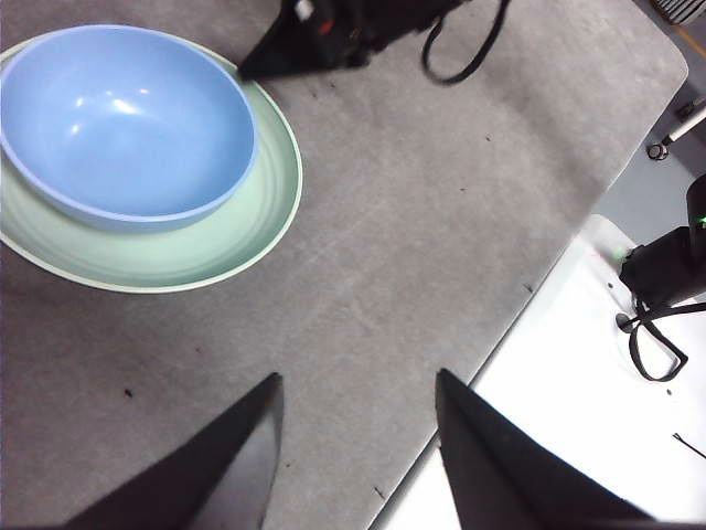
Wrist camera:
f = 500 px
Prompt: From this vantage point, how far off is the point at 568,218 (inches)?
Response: 19.6 in.

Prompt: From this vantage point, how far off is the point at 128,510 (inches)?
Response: 2.7 in.

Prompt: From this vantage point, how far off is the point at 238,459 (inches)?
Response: 3.5 in.

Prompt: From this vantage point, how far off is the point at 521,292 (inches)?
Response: 16.9 in.

